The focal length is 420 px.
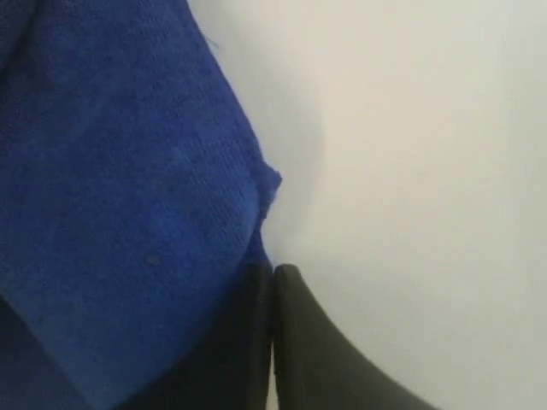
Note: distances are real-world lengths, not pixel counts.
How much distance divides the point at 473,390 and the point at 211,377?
71mm

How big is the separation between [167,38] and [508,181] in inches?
3.60

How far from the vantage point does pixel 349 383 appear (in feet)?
0.215

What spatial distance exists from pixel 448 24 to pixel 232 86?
5.7cm

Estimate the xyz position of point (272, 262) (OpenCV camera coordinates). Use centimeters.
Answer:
(0.0, 2.0, 11.3)

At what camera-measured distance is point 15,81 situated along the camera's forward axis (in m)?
0.107

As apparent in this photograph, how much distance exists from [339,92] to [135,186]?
5.8 centimetres

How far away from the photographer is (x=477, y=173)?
0.342 feet

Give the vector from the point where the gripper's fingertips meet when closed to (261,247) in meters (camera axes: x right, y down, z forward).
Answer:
(-0.002, -0.016, -0.008)

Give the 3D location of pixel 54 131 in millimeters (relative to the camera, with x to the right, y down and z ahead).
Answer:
(-55, -14, 107)

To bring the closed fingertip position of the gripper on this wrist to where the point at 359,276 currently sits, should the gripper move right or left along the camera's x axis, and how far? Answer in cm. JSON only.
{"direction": "right", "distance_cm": 2.3}

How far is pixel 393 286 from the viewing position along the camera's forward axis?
107mm

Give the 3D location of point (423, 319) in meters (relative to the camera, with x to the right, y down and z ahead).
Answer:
(0.037, 0.033, 0.105)

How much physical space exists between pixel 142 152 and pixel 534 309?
0.103m

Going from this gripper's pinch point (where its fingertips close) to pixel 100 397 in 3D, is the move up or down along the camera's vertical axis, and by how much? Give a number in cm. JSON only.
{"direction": "down", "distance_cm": 2.2}

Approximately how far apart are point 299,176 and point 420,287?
0.041 metres

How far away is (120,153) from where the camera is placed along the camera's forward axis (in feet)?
0.351

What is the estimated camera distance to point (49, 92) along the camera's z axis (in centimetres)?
10.7

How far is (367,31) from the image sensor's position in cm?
11.0

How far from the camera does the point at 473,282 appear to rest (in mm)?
104

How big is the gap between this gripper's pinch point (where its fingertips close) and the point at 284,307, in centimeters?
2.8

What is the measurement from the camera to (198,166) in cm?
10.6
